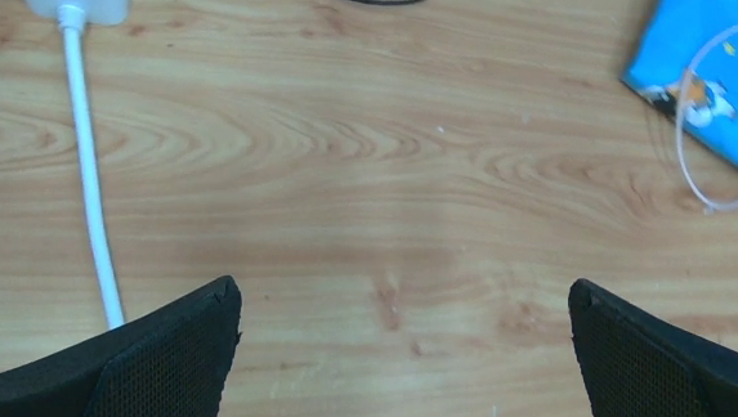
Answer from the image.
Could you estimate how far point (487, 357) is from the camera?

33.4 centimetres

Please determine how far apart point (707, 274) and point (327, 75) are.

30.8 centimetres

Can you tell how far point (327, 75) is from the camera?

34.5 centimetres

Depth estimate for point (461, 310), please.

33.6 centimetres

